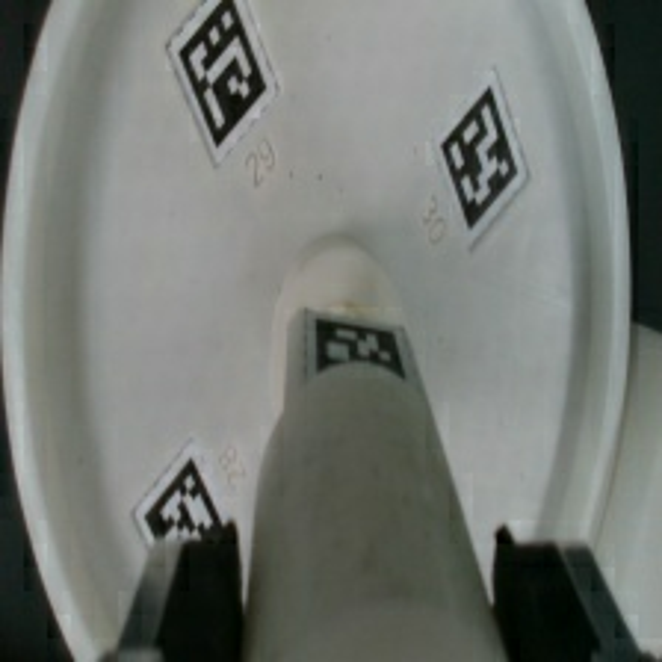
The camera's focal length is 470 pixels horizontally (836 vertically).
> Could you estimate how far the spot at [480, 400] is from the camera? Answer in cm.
Estimated at 17 centimeters.
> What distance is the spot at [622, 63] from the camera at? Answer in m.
The spot at [622, 63] sits about 0.16 meters away.
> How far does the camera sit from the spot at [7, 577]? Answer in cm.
Maybe 16 centimeters.
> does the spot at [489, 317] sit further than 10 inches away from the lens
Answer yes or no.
No
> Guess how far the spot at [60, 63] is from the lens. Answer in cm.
Roughly 14 centimeters from the viewpoint.
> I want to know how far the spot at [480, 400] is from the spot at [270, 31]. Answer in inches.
approx 4 inches
